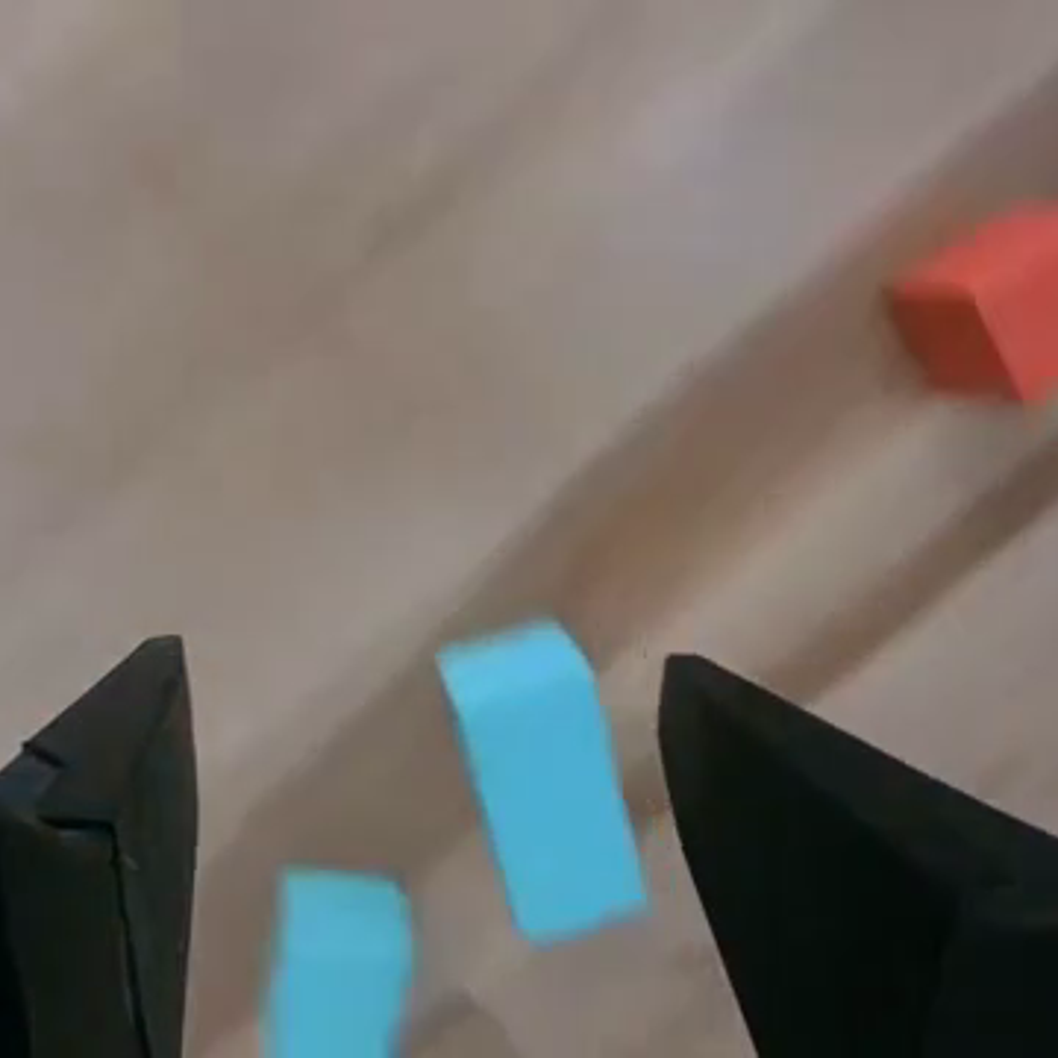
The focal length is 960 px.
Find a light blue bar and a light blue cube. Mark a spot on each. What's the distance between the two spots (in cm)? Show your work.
Light blue bar: pixel (542, 780), depth: about 19.9 cm
Light blue cube: pixel (339, 962), depth: about 21.3 cm
Difference in the image plane: about 6.2 cm
Depth difference = 21.3 - 19.9 = 1.4 cm
Total distance = sqrt(difference in the image plane^2 + depth difference^2) = sqrt(6.2^2 + 1.4^2) = 6.4 cm
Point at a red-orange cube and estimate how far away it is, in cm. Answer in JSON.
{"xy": [1018, 301], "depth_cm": 18.4}
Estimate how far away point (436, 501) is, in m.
0.21
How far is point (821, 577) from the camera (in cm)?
22.4
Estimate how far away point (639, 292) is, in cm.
20.4
